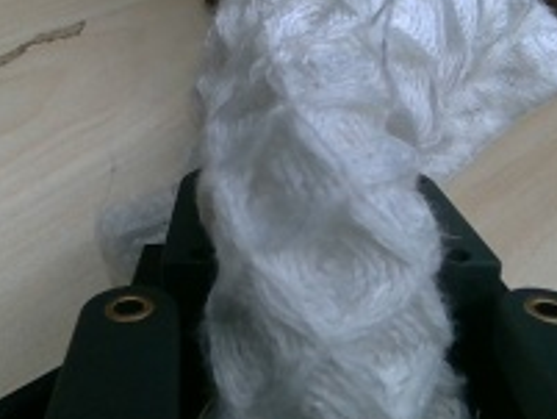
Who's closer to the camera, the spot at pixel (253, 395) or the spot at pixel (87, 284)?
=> The spot at pixel (253, 395)
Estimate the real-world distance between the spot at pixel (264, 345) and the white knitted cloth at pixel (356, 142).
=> 2.6cm
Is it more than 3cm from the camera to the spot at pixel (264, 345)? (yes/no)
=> Yes
